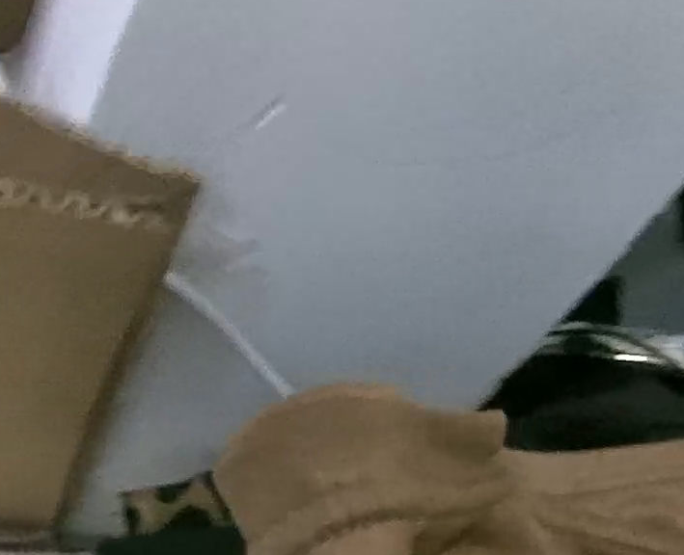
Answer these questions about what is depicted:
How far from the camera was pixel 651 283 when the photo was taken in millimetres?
530

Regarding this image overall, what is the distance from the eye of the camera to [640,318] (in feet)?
1.774

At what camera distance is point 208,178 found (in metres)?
0.234

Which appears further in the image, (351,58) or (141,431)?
(141,431)

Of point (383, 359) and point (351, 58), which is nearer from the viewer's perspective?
point (351, 58)

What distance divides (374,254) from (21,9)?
0.334 m

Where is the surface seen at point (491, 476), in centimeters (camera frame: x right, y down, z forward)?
(3.6, 4.7, 16.2)

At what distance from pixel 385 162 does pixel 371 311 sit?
72 mm

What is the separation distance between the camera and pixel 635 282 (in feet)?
1.745

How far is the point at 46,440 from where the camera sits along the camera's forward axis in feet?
0.827

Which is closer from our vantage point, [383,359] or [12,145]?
[12,145]

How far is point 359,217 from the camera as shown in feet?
0.859

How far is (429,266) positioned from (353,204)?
44mm

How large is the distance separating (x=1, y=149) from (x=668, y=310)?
51.0 centimetres

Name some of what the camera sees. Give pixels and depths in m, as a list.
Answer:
- brown garment [534,527]: 0.164 m
- white panel [477,45]: 0.220 m

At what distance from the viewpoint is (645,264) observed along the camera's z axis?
526mm

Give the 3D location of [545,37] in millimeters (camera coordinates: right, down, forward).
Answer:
(66, -83, 221)

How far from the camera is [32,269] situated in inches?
7.52
